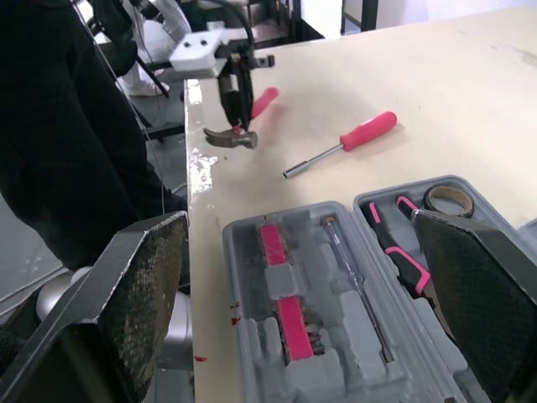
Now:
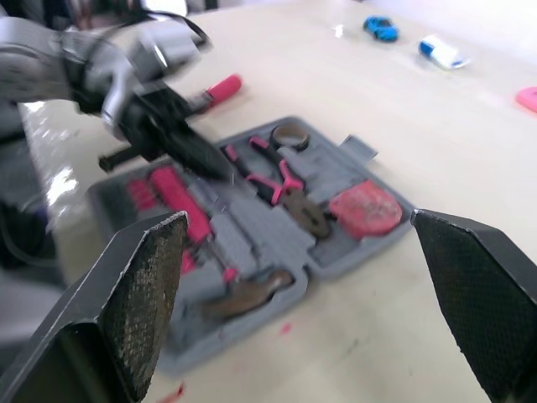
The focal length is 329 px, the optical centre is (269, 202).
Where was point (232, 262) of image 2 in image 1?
[355, 359]
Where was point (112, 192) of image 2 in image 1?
[245, 232]
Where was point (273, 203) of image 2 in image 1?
[417, 293]
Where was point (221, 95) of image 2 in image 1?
[370, 133]
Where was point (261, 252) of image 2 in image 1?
[393, 356]
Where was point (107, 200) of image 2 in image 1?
[241, 243]
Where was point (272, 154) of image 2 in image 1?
hidden
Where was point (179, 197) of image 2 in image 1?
[309, 255]
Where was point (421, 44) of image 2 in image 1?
out of view
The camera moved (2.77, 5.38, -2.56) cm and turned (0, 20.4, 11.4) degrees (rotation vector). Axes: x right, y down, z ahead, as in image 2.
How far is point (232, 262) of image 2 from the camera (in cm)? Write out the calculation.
Match in image 1: (355, 359)
Lens distortion: small
With the camera's turn undone = (355, 359) rotated by (0, -20.4, -11.4) degrees = (265, 344)
Parallax in y = 344 - 262 = 82 px
Pixels from centre = 344 - 202 = 142 px
Depth = (focal length × move down - pixels from centre × move ahead) / parallax = (329 × 5.38 - 142 × (-2.56)) / 82 = (1770.02 - (-363.52)) / 82 = 2133.54 / 82 = 26.0 cm
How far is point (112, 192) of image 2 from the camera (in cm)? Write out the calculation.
Match in image 1: (245, 232)
Lens distortion: small
With the camera's turn undone = (245, 232) rotated by (0, -20.4, -11.4) degrees = (127, 252)
Parallax in y = 252 - 192 = 60 px
Pixels from centre = 252 - 202 = 50 px
Depth = (focal length × move down - pixels from centre × move ahead) / parallax = (329 × 5.38 - 50 × (-2.56)) / 60 = (1770.02 - (-128)) / 60 = 1898.02 / 60 = 31.6 cm
